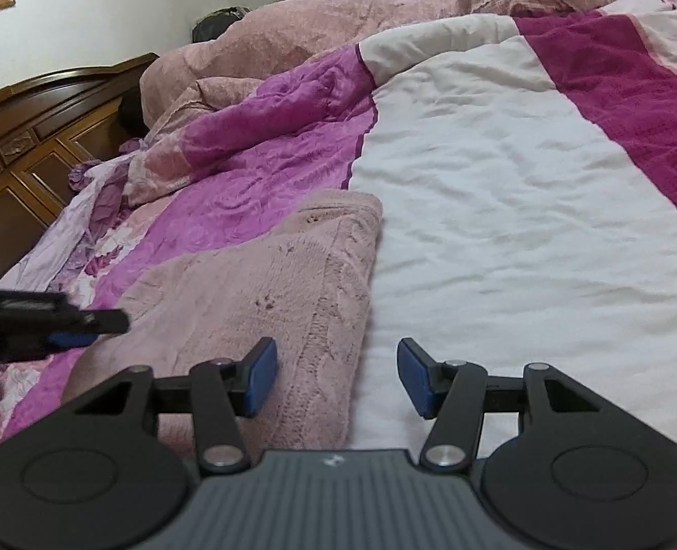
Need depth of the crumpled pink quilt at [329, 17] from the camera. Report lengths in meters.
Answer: 0.911 meters
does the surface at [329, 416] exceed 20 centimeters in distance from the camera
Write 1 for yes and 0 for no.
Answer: 0
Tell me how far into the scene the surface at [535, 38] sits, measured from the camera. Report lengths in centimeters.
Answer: 41.7 centimeters
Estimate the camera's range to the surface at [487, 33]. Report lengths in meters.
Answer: 0.496 meters
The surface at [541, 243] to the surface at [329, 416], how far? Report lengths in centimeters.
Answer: 18.0 centimeters
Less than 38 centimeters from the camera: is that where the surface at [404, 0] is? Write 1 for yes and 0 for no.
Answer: 0
